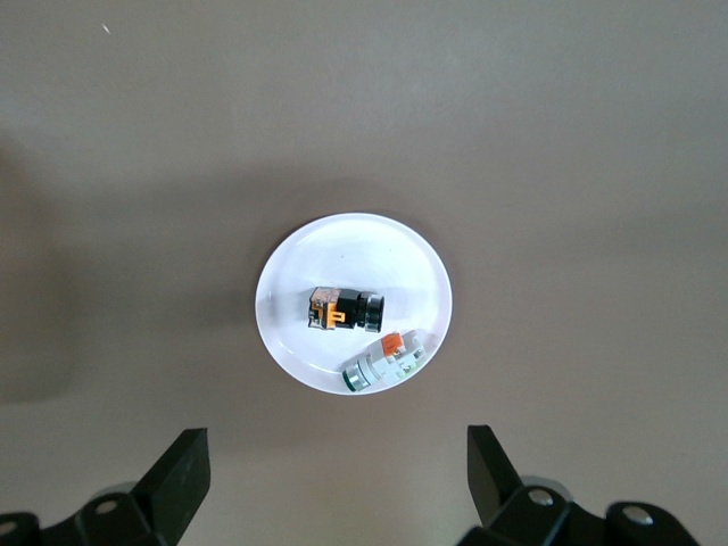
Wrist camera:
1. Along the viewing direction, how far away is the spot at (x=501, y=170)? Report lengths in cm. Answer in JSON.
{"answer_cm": 39.8}
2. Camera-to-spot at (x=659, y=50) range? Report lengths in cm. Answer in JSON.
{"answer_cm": 37.3}
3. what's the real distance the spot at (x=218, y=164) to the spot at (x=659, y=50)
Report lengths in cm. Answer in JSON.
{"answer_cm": 39.1}
